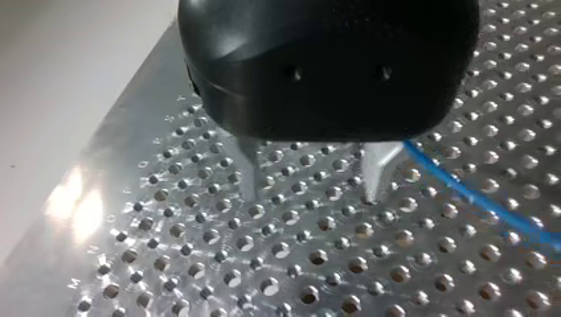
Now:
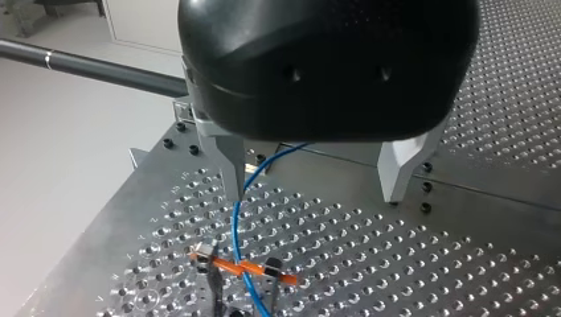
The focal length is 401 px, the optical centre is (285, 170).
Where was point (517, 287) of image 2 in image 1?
out of view
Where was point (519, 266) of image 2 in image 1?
out of view
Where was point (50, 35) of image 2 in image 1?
out of view
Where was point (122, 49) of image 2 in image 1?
out of view
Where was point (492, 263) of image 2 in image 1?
out of view
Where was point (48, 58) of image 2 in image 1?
out of view
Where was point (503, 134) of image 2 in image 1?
out of view
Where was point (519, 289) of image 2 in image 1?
out of view
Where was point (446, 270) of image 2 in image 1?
out of view
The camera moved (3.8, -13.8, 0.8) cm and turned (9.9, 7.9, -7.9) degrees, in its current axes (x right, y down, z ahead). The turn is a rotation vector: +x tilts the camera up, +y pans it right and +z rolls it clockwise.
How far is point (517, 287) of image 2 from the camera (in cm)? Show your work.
In image 1: out of view, so can't triangulate
Estimated depth ≈ 33.5 cm
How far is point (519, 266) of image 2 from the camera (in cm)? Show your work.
In image 1: out of view, so can't triangulate
Estimated depth ≈ 35.0 cm
